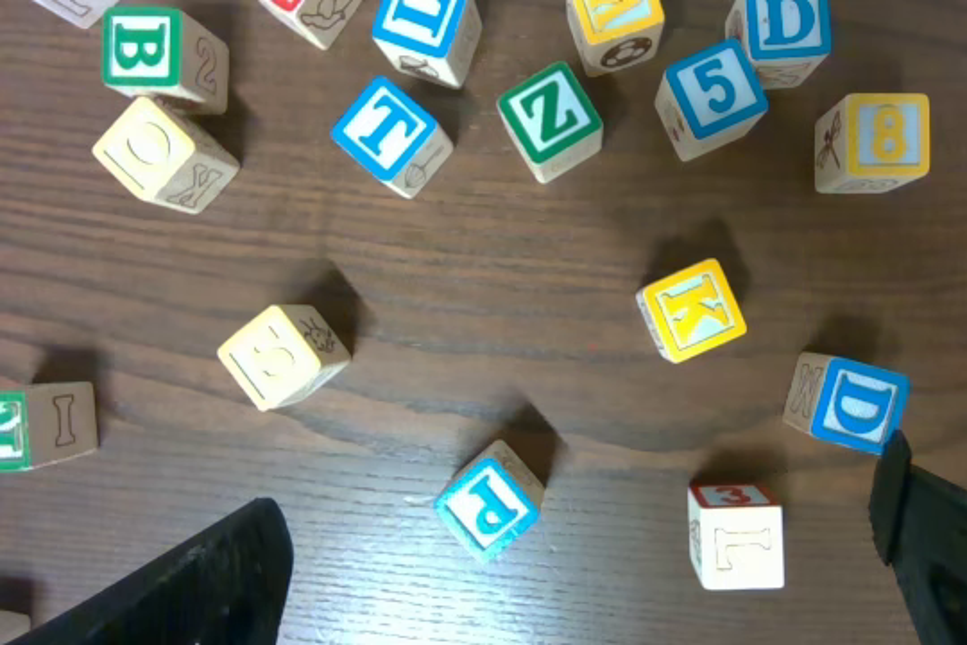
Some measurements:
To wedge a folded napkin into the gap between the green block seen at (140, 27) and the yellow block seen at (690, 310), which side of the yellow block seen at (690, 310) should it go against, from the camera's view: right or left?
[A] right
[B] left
[B]
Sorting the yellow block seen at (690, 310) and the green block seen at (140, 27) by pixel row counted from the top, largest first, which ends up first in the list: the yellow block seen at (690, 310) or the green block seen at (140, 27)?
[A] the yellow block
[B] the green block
[A]
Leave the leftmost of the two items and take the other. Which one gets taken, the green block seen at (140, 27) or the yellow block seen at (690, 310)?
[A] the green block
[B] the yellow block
[B]
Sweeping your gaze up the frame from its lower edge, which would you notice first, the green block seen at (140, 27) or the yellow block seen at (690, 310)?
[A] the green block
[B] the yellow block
[B]
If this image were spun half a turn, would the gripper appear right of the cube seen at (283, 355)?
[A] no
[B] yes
[A]
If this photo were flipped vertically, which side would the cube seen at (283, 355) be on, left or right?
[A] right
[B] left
[B]
